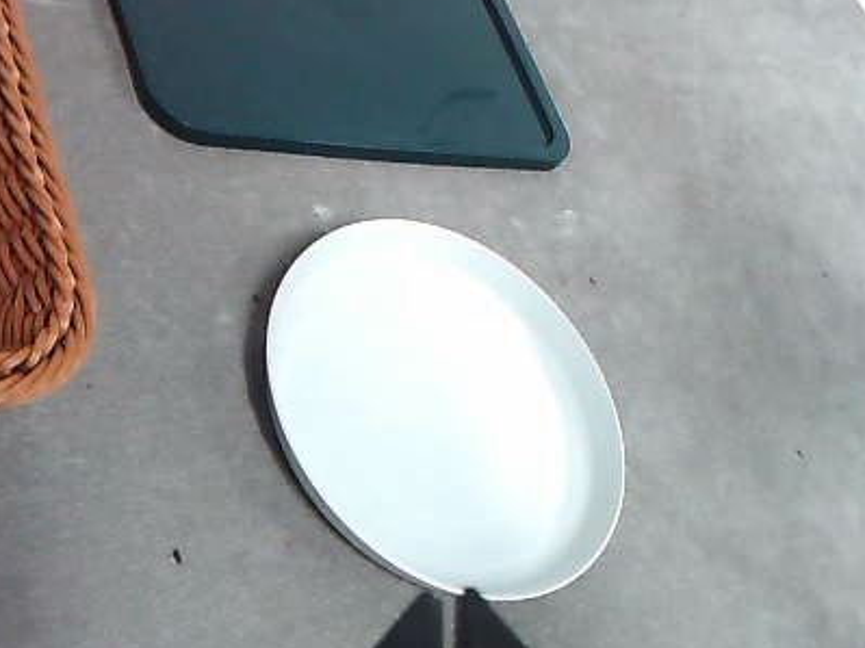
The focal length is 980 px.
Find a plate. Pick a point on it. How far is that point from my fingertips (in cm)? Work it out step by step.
Where the fingertips would meet: pixel (458, 619), depth: about 12.3 cm
Plate: pixel (445, 415), depth: about 44.8 cm
Forward = object depth - fingertip depth = 44.8 - 12.3 = 32.5 cm
Right of the fingertips: about -0.3 cm
Down from the fingertips: about -1.5 cm
Straight-line distance = sqrt(forward^2 + right^2 + down^2) = sqrt(32.5^2 + (-0.3)^2 + (-1.5)^2) = 32.5 cm
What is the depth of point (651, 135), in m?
0.682
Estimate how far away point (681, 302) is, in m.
0.604
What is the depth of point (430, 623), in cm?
10.9
